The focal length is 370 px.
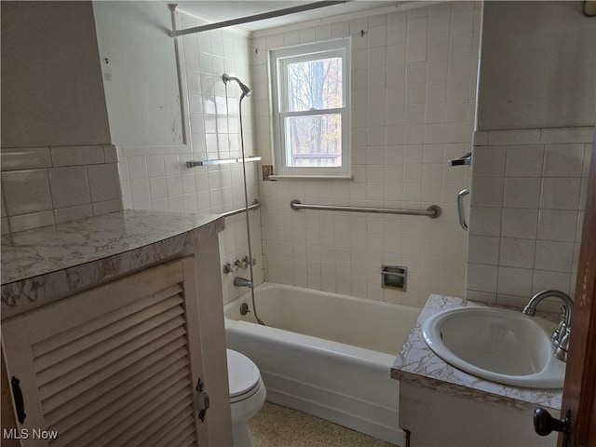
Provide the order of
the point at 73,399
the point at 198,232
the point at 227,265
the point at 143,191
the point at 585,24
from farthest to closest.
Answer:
1. the point at 227,265
2. the point at 143,191
3. the point at 585,24
4. the point at 198,232
5. the point at 73,399

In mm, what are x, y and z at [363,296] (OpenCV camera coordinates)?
(476, 530, 2719)

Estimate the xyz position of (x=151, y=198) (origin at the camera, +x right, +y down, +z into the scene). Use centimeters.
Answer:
(-81, -14, 206)

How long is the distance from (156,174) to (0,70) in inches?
46.1

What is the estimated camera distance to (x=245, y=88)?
7.73ft

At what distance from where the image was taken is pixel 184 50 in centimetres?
218

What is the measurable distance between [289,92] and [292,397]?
2.04 meters

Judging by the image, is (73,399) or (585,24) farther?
(585,24)

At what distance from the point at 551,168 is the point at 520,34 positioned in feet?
1.63

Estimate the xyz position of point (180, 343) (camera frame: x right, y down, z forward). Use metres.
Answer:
(-0.28, 0.28, 0.88)

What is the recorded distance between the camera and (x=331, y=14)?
7.80ft

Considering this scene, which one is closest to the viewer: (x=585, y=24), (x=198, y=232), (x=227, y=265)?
(x=198, y=232)

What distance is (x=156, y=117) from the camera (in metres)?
2.04

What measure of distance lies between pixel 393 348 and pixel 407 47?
1.94m

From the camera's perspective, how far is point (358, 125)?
2.49 m

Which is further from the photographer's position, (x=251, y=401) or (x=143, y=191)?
(x=143, y=191)

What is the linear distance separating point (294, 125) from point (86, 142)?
1825 mm

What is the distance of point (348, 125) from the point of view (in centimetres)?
257

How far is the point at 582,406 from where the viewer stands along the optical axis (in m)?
0.58

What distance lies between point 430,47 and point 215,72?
4.37ft

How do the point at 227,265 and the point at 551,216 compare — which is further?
the point at 227,265

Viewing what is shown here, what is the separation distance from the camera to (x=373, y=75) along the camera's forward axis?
2385 mm

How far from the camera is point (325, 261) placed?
110 inches
